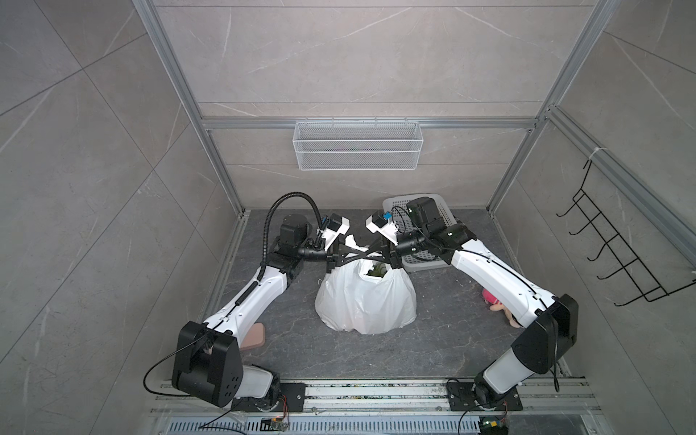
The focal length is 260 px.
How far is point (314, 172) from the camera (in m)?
1.108
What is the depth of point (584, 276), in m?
0.798
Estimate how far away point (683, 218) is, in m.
0.550
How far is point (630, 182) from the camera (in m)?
0.629
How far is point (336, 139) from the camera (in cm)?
99.9
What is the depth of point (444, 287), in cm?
98.3
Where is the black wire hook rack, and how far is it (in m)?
(651, 289), 0.593 m
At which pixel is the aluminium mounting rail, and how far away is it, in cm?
(378, 407), 74.3 cm
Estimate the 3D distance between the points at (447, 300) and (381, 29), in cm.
87.6
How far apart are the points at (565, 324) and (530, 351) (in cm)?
8.1
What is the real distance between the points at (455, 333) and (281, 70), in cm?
100.6
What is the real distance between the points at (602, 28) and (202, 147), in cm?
129.0
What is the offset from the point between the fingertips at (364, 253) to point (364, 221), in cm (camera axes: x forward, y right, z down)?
-5.5, -0.3, -8.2
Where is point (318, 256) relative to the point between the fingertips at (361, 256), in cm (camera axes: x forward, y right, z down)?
-4.4, -10.9, -0.3
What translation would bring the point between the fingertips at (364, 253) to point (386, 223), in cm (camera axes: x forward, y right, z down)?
-7.6, 4.7, -7.6
